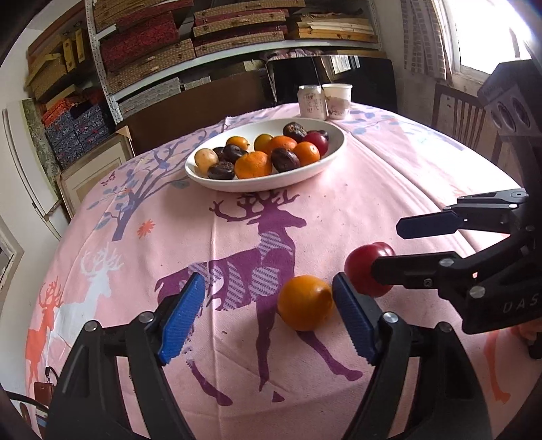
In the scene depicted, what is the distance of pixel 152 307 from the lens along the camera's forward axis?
16.3 cm

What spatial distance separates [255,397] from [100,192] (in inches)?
23.03

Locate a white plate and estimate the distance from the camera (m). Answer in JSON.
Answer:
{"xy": [316, 171], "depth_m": 0.239}

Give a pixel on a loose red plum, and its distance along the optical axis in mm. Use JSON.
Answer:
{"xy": [364, 270], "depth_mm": 122}

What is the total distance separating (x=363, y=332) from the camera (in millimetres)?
69

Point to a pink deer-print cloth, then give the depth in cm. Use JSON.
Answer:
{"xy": [372, 202], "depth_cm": 21.1}

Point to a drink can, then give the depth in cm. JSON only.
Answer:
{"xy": [310, 101], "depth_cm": 40.9}

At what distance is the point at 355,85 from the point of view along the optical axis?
1.07 metres

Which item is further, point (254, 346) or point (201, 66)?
point (201, 66)

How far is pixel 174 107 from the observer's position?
3.132 ft

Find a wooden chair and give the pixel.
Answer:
(464, 122)

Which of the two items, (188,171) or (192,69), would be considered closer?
(188,171)

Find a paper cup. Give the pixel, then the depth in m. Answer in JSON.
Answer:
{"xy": [336, 101], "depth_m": 0.406}

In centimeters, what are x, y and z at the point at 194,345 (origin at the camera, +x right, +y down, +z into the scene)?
(-5.6, 9.4, 13.3)

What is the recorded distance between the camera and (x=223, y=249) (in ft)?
0.66

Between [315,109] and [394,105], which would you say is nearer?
[315,109]

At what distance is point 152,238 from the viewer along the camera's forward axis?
23.7 centimetres

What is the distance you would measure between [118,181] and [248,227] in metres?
0.45

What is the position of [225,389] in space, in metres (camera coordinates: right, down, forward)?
(-0.029, 0.112, 0.105)

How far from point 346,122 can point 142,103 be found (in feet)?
3.75

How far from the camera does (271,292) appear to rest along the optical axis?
15.9cm

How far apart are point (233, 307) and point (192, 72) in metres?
1.41

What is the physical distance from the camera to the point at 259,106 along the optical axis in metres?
1.08
